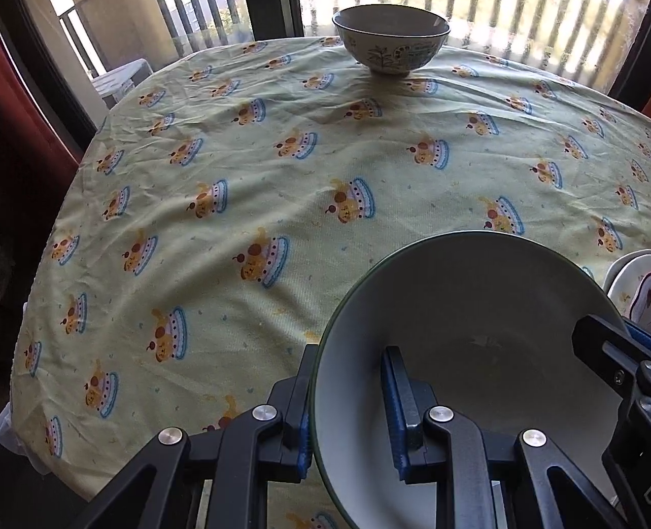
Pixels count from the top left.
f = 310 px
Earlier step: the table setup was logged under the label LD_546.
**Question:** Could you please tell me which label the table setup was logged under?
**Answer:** The table setup was logged under the label LD_546.

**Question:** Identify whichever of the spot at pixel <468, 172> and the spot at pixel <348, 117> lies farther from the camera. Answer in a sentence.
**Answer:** The spot at pixel <348, 117>, it's more distant.

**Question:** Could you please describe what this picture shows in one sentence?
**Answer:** Black gripper fingers reach over a large pale round dish on a cloth-covered table, with a small bowl at the far edge and some stacked dishes on the right.

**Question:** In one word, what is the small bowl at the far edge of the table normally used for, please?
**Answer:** Eating

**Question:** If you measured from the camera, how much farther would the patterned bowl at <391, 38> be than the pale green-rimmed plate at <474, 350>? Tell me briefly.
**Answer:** 0.111 m more distance.

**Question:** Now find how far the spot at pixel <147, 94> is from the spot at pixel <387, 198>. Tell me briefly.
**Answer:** About 0.371 m apart.

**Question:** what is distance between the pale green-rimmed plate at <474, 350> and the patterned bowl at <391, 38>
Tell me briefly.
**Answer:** 0.270 m

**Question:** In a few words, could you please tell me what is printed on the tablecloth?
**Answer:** Repeated small giraffe-like cartoon animals

